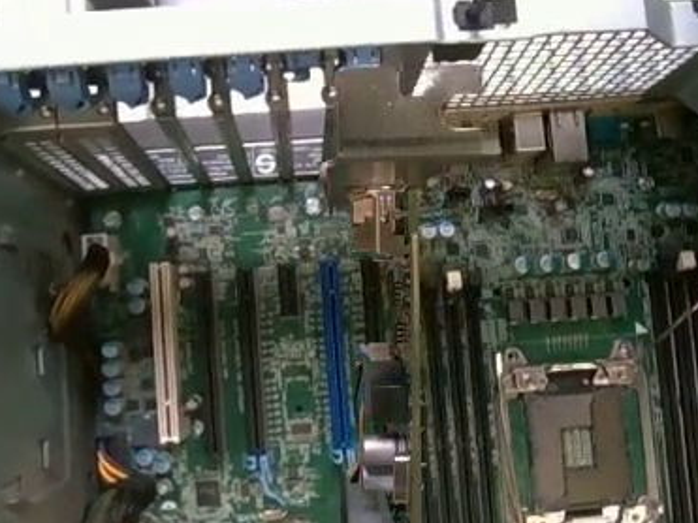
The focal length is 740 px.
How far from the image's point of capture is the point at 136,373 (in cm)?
35.6

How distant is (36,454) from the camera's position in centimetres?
28.8

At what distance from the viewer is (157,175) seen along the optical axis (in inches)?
13.56

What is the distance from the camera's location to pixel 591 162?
0.384m

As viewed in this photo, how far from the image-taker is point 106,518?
0.272 meters

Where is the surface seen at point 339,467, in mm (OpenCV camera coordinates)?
(-5, 100, 357)

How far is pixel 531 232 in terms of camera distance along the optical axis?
378mm

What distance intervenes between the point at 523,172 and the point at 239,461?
0.202m

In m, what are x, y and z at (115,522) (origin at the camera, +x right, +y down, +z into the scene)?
(-0.089, 0.099, 0.274)

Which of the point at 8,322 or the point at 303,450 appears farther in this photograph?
the point at 303,450

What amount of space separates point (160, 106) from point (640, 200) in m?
0.249

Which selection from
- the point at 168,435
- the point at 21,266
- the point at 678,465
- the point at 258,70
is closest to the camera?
the point at 258,70

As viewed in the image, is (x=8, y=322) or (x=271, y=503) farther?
(x=271, y=503)

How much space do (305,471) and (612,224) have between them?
7.78 inches

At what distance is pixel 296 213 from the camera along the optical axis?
0.374 metres

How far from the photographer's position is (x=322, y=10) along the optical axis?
0.227 meters

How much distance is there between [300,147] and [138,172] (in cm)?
7.6
